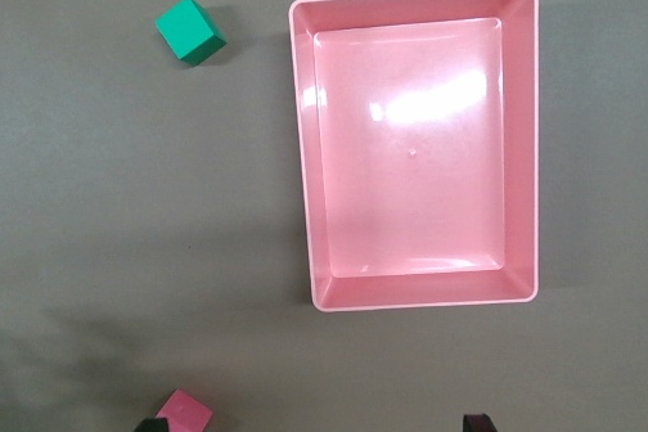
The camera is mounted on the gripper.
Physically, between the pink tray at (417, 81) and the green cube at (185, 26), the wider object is the pink tray.
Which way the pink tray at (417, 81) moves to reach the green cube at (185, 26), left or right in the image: left.
